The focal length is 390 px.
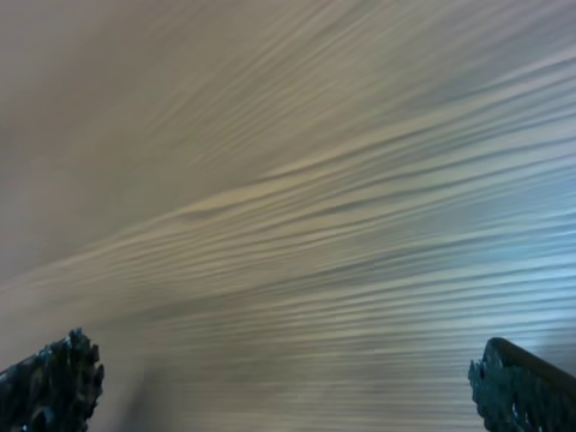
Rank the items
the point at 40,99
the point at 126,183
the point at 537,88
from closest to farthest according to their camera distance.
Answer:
the point at 537,88 → the point at 126,183 → the point at 40,99

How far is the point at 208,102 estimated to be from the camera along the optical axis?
0.321 metres

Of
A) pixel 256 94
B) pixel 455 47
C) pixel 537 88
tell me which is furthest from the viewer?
pixel 256 94

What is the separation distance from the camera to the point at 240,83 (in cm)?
30.1

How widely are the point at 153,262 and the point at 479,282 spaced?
236 mm

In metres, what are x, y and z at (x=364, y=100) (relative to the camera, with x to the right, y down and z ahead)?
(0.045, -0.068, 0.228)

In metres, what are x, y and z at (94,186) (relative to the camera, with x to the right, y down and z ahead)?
(-0.198, -0.030, 0.400)

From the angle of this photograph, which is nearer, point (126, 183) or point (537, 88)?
point (537, 88)

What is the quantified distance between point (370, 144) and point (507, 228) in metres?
0.085

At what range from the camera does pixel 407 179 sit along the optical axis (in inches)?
7.86

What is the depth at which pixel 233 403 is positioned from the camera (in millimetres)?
228

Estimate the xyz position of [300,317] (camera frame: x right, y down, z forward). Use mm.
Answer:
(7, 56, 216)

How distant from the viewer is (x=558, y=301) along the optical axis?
0.149 metres

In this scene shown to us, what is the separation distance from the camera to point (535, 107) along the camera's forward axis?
172mm

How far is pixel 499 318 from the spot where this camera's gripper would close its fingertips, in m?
0.108

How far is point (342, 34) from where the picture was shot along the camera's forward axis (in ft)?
0.827

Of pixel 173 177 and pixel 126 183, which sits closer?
pixel 173 177

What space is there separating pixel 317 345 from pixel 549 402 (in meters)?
0.143

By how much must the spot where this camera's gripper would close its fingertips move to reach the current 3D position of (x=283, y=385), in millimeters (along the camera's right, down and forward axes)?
(-4, 58, 116)

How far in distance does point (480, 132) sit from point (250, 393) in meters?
0.185

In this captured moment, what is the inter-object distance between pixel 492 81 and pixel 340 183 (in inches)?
3.61

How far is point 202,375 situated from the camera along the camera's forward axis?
0.813ft

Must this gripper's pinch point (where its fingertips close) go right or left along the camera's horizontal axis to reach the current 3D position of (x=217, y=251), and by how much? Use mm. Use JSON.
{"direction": "left", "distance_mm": 50}

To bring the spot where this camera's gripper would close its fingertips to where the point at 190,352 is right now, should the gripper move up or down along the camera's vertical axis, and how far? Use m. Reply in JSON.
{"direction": "down", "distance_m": 0.056}

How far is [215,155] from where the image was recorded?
0.973 feet

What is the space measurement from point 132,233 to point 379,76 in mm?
237

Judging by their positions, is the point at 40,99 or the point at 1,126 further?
the point at 1,126
